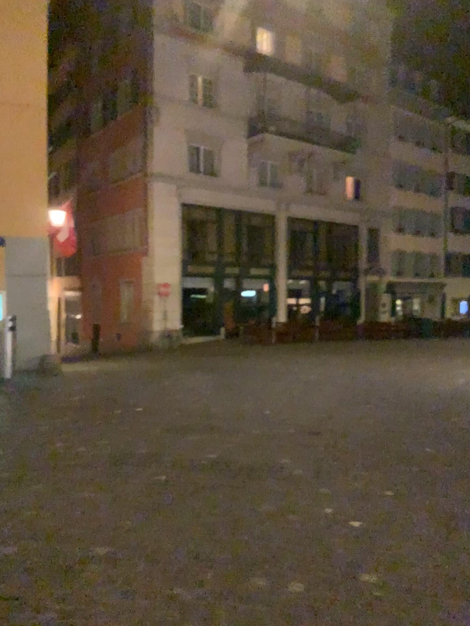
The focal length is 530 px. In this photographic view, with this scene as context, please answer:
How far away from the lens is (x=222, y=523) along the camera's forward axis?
361 cm

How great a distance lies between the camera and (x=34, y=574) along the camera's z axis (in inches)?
117

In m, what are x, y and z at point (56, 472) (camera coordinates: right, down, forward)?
(-1.55, 1.45, 4.61)

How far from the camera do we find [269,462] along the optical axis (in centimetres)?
483

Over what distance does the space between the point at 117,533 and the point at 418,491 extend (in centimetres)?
235

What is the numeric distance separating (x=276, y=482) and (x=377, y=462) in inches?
41.3

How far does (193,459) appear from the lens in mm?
4891

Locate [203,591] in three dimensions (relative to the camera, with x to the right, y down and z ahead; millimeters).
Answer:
(-165, 1526, 2814)

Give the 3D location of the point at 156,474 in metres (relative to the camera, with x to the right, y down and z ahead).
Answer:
(-0.67, 1.45, 4.54)

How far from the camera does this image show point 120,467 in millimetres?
4723

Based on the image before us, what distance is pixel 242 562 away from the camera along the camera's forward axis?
123 inches

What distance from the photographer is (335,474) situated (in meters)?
4.55

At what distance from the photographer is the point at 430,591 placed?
9.39ft

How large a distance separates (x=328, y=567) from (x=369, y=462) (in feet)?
6.15

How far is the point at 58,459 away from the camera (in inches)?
193
